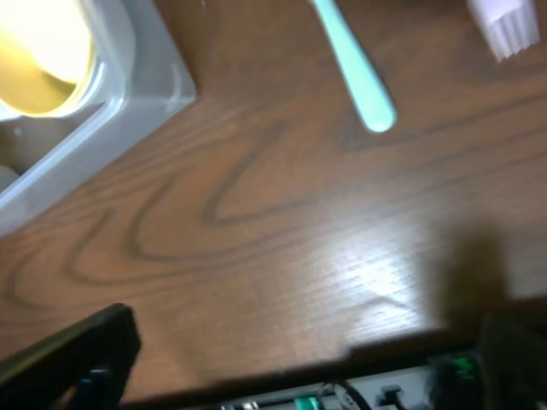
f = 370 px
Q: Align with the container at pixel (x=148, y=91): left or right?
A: Left.
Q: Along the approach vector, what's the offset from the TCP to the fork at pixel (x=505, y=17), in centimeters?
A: 17.3 centimeters.
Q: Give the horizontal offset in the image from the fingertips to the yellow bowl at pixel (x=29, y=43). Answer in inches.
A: Left 8.7 inches.
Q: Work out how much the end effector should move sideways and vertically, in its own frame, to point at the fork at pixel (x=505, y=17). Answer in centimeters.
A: Right 11.9 centimeters and up 8.1 centimeters.
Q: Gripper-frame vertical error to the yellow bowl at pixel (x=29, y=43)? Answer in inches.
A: Up 2.6 inches.
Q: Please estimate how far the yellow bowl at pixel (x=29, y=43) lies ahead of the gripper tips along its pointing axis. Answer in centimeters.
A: 24.4 centimeters.
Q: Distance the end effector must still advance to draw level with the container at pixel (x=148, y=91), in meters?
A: 0.175 meters.
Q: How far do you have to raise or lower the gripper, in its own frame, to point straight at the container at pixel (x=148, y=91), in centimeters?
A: Up 3.8 centimeters.
